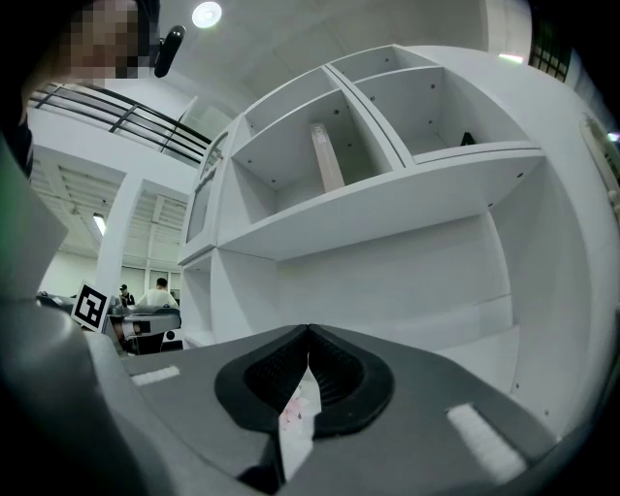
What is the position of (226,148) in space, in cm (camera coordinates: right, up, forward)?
(-30.4, 36.2, 43.3)

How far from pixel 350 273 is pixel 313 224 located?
0.230 meters

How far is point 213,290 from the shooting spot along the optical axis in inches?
11.70

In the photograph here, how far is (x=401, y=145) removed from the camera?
17.0 cm

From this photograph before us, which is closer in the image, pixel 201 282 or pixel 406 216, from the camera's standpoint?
pixel 406 216

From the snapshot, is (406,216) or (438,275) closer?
(406,216)

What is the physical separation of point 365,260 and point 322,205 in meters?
0.269

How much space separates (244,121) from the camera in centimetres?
50.3

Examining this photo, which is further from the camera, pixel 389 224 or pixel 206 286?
pixel 206 286

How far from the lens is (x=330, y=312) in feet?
1.444

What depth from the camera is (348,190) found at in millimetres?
193

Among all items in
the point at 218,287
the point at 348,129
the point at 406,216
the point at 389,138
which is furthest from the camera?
the point at 348,129

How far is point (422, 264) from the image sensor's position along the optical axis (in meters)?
0.337

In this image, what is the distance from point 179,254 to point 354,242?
607mm

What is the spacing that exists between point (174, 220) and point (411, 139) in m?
3.265

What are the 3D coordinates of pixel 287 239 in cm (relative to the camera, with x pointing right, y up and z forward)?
(-5.1, 2.0, 33.3)

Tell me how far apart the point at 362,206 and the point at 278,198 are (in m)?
0.453

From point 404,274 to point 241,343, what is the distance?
16.27 inches

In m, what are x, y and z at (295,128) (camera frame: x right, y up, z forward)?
(-0.042, 0.353, 0.363)

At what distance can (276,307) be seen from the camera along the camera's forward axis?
0.457m

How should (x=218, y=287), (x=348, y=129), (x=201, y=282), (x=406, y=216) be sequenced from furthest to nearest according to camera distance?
1. (x=201, y=282)
2. (x=348, y=129)
3. (x=218, y=287)
4. (x=406, y=216)

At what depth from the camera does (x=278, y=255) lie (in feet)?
1.493

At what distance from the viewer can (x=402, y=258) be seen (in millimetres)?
367
